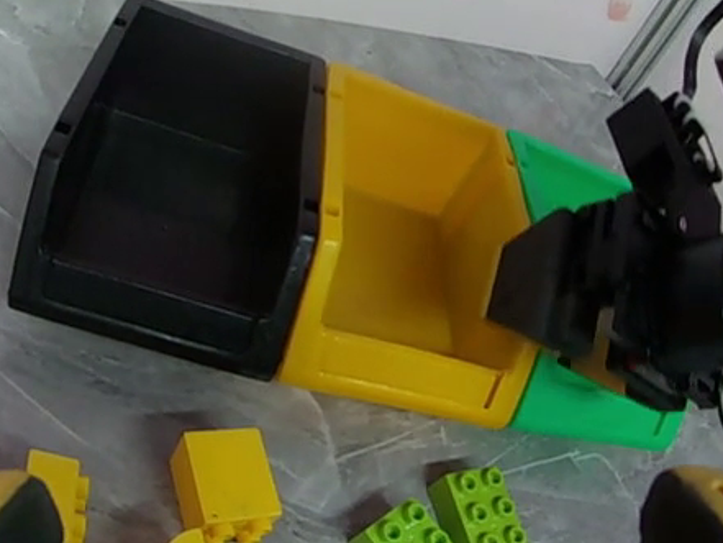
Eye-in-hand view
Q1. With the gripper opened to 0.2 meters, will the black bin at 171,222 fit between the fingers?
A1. yes

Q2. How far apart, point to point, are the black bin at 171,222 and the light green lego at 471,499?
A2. 0.208 meters

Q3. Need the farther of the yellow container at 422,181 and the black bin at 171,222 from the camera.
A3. the yellow container

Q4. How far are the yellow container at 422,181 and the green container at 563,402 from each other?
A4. 0.169 meters

